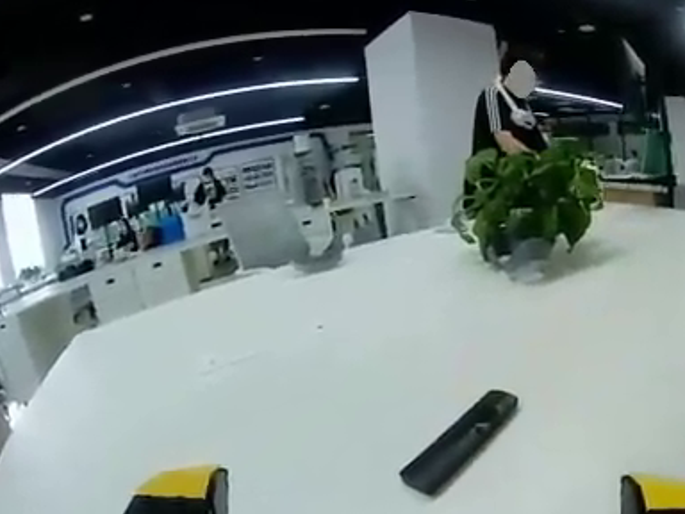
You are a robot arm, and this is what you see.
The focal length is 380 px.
camera depth of the surface at column 116, row 347 = 0.78 meters
camera depth of the potted plant near column 528, row 202 = 0.73 meters
camera depth of the white bench near column 284, row 418 = 0.41 meters
camera depth of the black remote control near column 461, row 441 = 0.29 meters
camera depth of the surface at column 596, row 300 = 0.52 meters
camera depth of the surface at column 423, row 34 = 2.71 meters
the potted plant near column 528, row 202 → the black remote control near column 461, row 441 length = 0.60 meters
